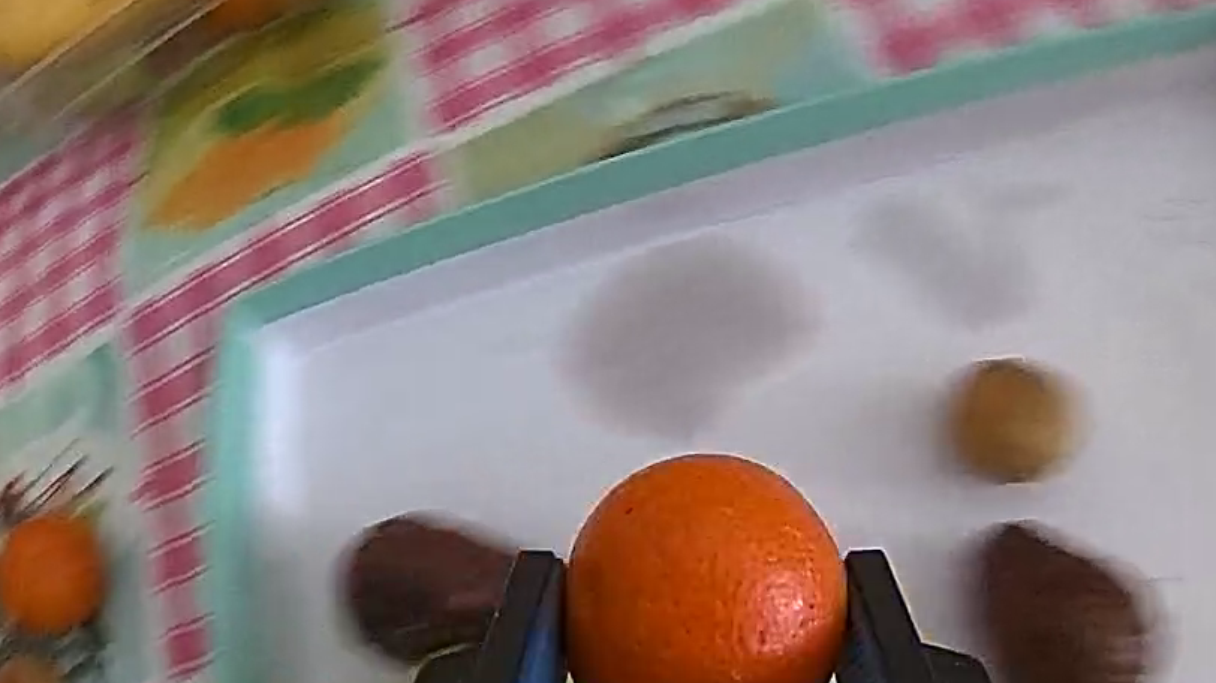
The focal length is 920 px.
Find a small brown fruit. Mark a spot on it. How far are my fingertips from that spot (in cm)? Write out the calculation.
Where the fingertips would meet: pixel (699, 595), depth: about 12.9 cm
Small brown fruit: pixel (1011, 418), depth: about 17.0 cm
Forward = object depth - fingertip depth = 17.0 - 12.9 = 4.1 cm
Right of the fingertips: about 6.1 cm
Down from the fingertips: about -2.2 cm
Total distance = sqrt(forward^2 + right^2 + down^2) = sqrt(4.1^2 + 6.1^2 + (-2.2)^2) = 7.7 cm
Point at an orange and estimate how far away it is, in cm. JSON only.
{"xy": [707, 605], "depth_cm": 9.1}
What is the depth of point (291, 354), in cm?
23.4
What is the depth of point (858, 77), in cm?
23.3
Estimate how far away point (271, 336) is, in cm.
22.8
